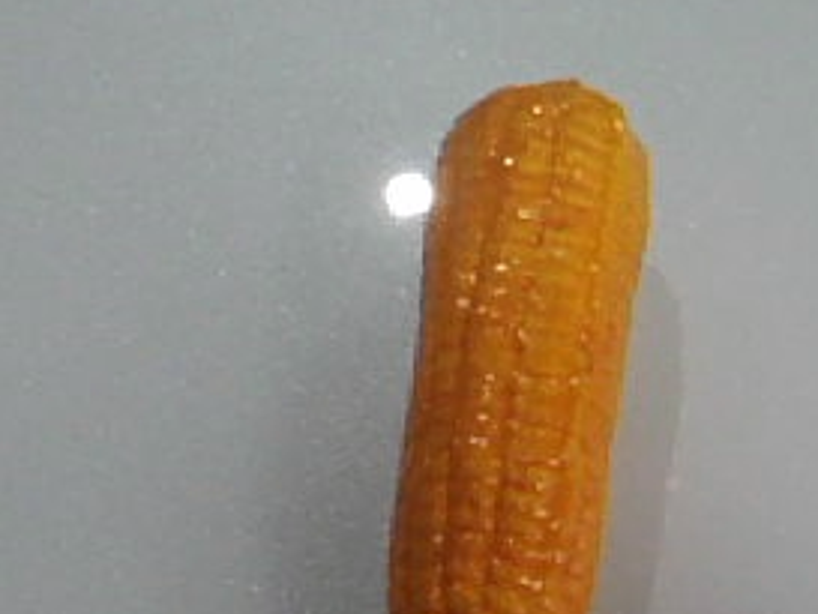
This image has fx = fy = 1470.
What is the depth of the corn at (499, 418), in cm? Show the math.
Physical size ≈ 3.9 cm
Opposite edges: (412, 406), (614, 436)
Apparent size = sqrt((614 - 412)^2 + (436 - 406)^2) = 204 px
Depth = focal length * physical size / apparent size = 1470 * 3.9 / 204 = 28.1 cm
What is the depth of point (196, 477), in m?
0.311
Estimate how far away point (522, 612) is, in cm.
26.3
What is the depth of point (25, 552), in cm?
30.6
